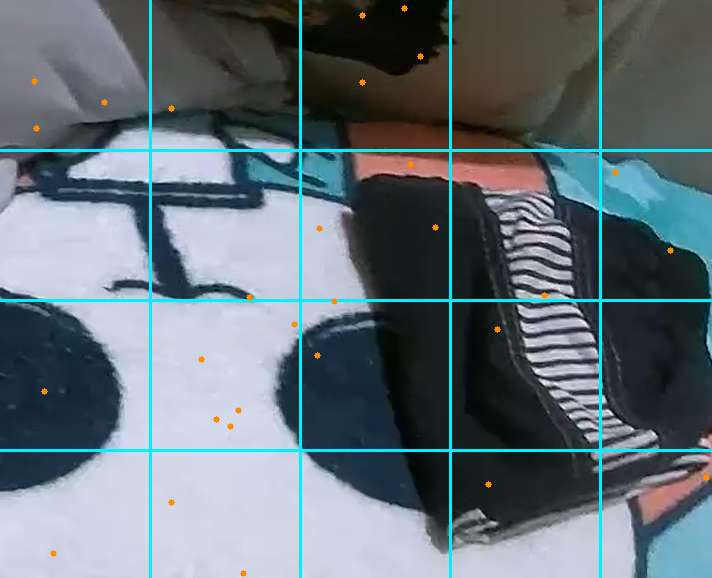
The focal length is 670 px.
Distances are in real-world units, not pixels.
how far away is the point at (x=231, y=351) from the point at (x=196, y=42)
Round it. Around 15cm.
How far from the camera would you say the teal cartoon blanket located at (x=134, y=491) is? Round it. Around 19cm.
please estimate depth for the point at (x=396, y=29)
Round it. Around 29cm.
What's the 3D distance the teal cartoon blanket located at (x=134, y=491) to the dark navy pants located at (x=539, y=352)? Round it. Around 15cm.
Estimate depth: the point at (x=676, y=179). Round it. Around 51cm.
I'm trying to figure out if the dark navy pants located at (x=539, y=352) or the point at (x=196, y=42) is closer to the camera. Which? The dark navy pants located at (x=539, y=352).
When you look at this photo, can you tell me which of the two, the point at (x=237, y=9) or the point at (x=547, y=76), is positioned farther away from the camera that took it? The point at (x=547, y=76).
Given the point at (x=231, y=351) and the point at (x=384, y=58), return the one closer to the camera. The point at (x=231, y=351).
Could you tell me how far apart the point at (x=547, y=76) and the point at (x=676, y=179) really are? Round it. Around 23cm.
